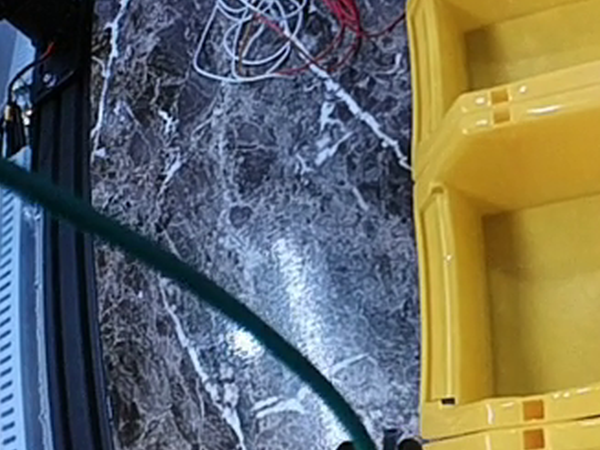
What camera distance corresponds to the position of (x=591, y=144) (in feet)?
0.765

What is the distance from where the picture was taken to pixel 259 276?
0.364m

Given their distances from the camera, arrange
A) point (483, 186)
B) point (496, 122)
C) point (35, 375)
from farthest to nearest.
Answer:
1. point (35, 375)
2. point (483, 186)
3. point (496, 122)

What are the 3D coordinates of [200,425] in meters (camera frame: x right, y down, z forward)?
(-0.058, 0.114, 0.346)

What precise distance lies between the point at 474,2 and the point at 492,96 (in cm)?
11.6

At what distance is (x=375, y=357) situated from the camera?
0.308 meters

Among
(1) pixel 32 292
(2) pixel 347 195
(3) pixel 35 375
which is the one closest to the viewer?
(2) pixel 347 195

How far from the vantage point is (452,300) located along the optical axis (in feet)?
0.820

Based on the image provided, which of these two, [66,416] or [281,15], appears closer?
[66,416]

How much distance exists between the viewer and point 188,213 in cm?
41.3

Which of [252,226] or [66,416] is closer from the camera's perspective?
[252,226]

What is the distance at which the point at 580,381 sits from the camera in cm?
25.0

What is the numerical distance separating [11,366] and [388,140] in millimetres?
333

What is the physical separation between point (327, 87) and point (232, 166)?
0.263ft

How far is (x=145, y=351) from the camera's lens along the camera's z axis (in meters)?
0.388

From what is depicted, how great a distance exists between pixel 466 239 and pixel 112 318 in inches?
9.91

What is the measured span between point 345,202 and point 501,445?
0.620 feet

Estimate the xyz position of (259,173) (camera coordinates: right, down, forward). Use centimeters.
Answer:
(-2.5, -3.2, 39.4)

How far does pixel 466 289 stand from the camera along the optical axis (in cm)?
26.0

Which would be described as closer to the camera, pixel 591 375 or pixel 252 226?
pixel 591 375

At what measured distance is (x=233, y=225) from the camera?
38.9cm

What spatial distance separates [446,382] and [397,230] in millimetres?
105

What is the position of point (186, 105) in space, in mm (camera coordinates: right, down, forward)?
(-86, -87, 460)
